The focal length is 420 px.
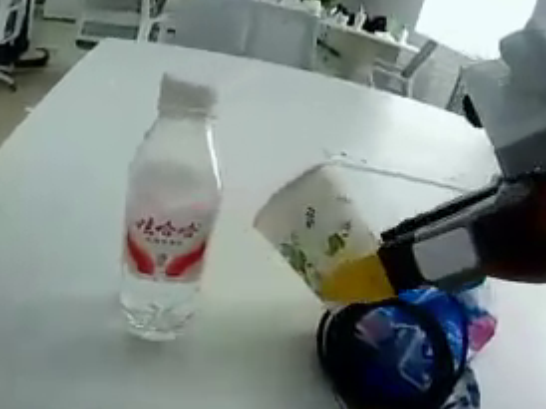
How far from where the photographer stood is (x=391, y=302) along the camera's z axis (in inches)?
11.91

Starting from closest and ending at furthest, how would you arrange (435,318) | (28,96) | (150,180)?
(150,180)
(435,318)
(28,96)

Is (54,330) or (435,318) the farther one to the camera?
(435,318)

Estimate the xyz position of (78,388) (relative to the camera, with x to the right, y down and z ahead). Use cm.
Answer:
(-11.9, 11.2, 22.1)

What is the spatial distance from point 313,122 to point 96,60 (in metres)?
0.474

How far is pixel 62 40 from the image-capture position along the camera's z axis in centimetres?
377.9

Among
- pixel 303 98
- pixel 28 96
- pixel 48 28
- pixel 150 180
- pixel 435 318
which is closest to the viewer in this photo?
pixel 150 180

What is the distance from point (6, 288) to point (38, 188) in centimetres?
14.5

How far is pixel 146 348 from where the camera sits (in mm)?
263

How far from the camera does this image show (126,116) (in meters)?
0.579

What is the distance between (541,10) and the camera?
2583 mm

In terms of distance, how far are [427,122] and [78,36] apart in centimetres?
216.1

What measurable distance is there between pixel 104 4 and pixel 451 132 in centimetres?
226.8

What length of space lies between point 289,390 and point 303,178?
0.141 metres

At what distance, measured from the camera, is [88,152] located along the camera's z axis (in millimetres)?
464

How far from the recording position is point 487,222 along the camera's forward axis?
0.605 feet

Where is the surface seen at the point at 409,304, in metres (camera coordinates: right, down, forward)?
(0.104, 0.074, 0.301)

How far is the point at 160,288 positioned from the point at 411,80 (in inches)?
119.40

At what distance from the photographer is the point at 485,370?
32.6cm

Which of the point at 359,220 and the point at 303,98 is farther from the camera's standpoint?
the point at 303,98

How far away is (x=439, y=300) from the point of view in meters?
0.340

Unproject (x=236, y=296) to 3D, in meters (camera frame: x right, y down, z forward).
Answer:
(-0.030, 0.074, 0.332)

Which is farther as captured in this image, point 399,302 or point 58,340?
point 399,302
